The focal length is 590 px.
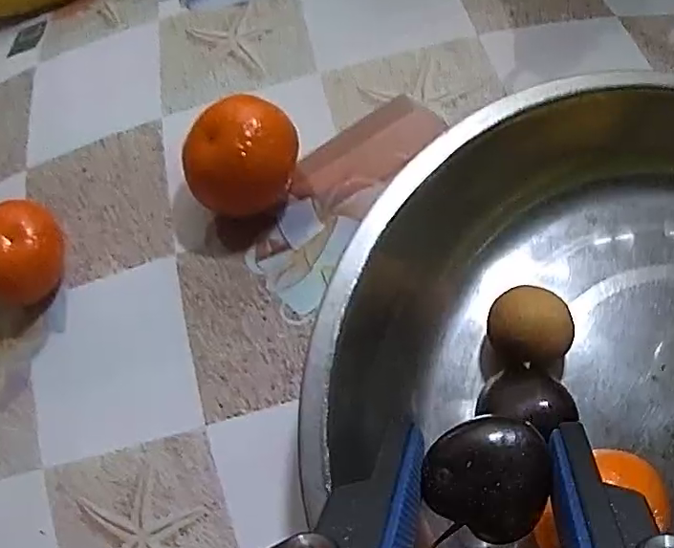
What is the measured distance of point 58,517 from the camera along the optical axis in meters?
0.175

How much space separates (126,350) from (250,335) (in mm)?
46

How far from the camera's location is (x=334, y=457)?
0.142m

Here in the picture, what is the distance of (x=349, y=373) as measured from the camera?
15.3 cm

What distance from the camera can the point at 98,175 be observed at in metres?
0.224

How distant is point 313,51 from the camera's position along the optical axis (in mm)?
234

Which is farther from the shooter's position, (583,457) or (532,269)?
(532,269)

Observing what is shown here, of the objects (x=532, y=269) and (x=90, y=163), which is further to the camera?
(x=90, y=163)

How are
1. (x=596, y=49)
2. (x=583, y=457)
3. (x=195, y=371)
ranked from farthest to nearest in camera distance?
(x=596, y=49), (x=195, y=371), (x=583, y=457)

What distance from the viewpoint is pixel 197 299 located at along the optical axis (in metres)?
0.198

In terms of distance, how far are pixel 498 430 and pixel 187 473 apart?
10.8 cm

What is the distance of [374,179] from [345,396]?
87mm

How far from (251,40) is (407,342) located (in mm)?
152

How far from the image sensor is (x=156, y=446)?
181 millimetres

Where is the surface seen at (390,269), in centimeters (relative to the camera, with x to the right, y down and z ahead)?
(1.5, -0.1, 16.5)

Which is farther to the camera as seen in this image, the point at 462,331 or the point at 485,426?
the point at 462,331

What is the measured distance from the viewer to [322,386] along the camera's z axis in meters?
0.147

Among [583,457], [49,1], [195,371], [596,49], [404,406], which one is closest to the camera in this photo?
[583,457]

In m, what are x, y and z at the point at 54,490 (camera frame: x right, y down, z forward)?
(-0.102, 0.072, 0.179)

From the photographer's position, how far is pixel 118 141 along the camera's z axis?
22.9cm

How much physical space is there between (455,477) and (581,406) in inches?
2.98

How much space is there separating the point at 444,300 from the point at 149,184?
122 mm

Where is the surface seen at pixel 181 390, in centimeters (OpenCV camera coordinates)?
(-5.2, 3.7, 18.7)
